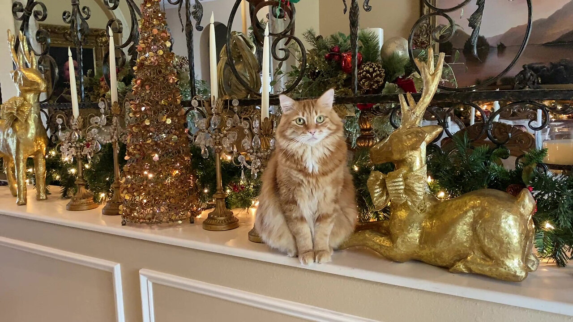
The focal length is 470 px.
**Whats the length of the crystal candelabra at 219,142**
I make the crystal candelabra at 219,142 about 36.5 cm.

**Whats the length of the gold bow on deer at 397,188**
I make the gold bow on deer at 397,188 about 13.3 cm.

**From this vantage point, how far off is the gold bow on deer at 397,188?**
About 109.2 cm.

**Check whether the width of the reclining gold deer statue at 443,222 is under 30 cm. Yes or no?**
No

